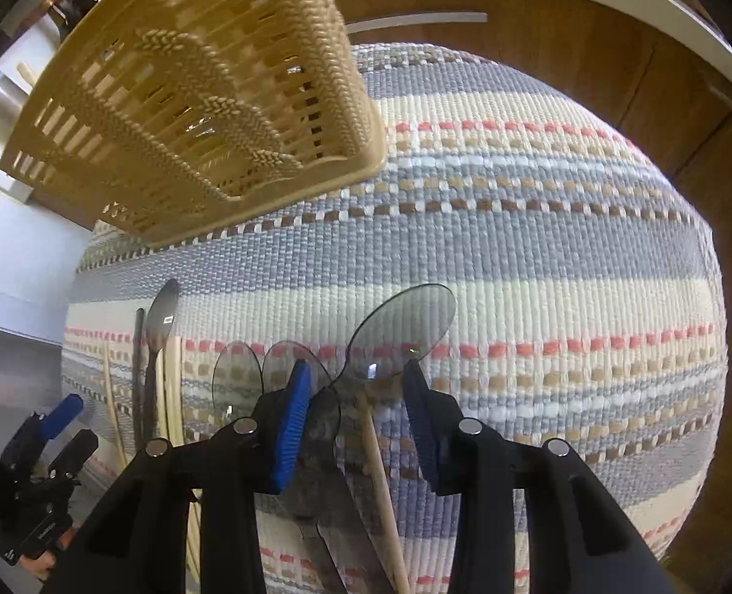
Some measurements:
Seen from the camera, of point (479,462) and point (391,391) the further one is point (391,391).
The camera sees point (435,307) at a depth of 133 mm.
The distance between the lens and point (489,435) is 73 mm.
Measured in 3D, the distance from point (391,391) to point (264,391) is 65 mm.
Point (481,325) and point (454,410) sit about 50 mm from each other.
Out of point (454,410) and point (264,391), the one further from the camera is point (264,391).
